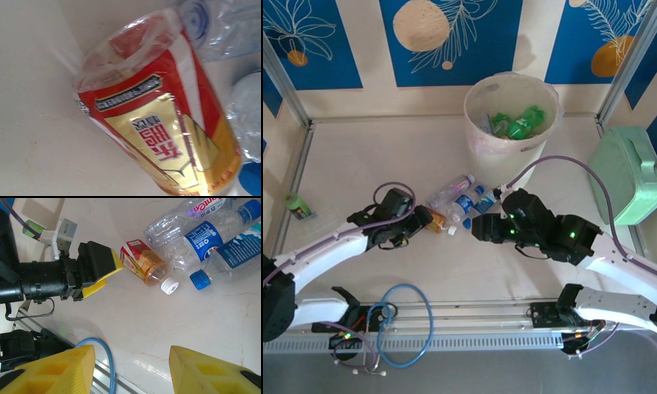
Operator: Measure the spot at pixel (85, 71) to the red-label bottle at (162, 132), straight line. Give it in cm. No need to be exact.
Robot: ~5 cm.
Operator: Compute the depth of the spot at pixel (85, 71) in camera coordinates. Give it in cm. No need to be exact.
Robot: ~13 cm.
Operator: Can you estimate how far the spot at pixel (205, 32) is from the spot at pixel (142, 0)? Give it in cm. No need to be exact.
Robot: ~5 cm.
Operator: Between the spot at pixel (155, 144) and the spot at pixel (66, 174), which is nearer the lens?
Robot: The spot at pixel (155, 144).
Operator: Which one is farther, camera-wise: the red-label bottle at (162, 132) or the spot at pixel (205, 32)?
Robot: The spot at pixel (205, 32).
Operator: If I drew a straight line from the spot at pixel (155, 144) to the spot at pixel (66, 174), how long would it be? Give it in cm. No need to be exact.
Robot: ~6 cm.
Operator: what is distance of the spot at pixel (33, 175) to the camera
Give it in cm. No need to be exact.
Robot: ~14 cm.
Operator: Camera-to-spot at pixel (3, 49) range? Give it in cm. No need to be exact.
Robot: ~13 cm.
